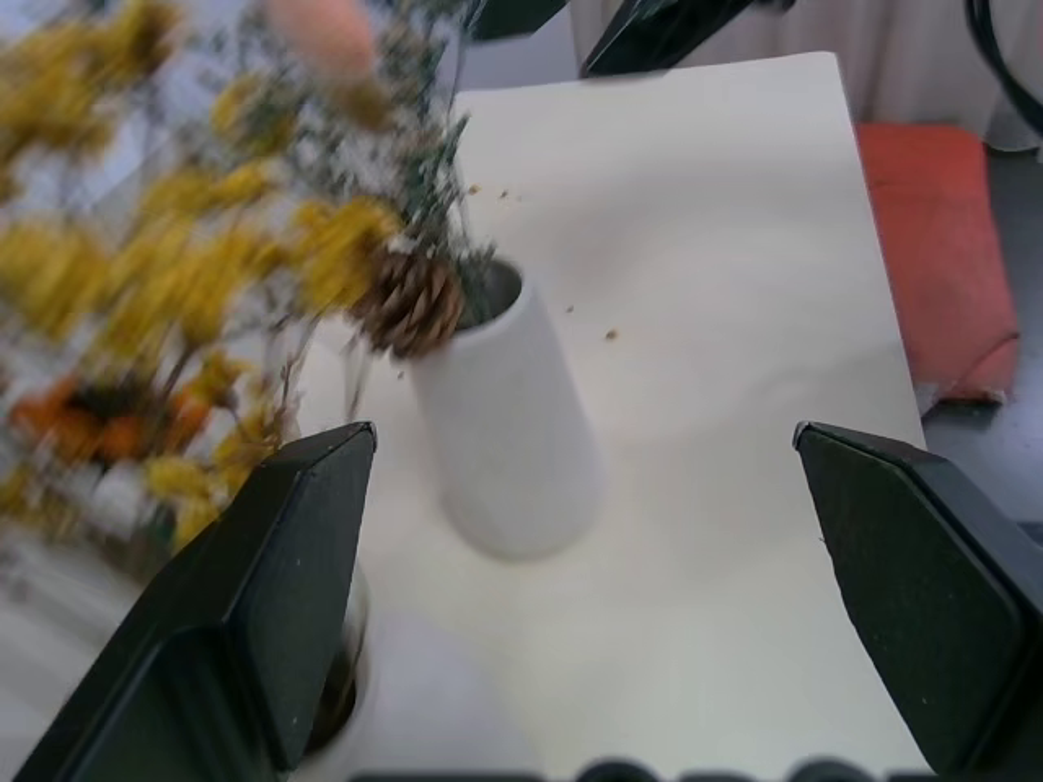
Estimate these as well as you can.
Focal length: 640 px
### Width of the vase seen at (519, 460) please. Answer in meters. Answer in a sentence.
To fit around the vase seen at (519, 460), the fingers should spread 0.065 m.

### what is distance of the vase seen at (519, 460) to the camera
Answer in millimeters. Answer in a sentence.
The range from the camera to the vase seen at (519, 460) is 270 mm.

